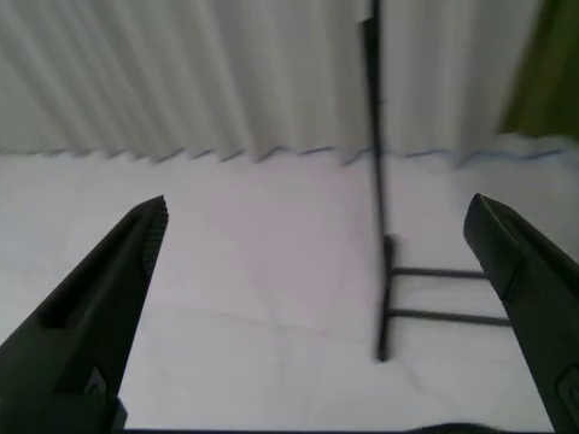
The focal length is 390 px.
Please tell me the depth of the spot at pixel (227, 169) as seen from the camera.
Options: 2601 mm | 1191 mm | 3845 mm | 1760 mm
1760 mm

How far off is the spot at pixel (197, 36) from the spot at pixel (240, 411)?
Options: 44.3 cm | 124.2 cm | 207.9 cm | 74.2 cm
124.2 cm

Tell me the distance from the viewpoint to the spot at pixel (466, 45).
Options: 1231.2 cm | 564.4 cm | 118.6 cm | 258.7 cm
118.6 cm

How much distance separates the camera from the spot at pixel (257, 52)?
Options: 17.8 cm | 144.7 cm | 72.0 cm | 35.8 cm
144.7 cm

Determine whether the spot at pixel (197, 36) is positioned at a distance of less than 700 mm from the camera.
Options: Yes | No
No

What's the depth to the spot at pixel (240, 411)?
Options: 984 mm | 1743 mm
984 mm

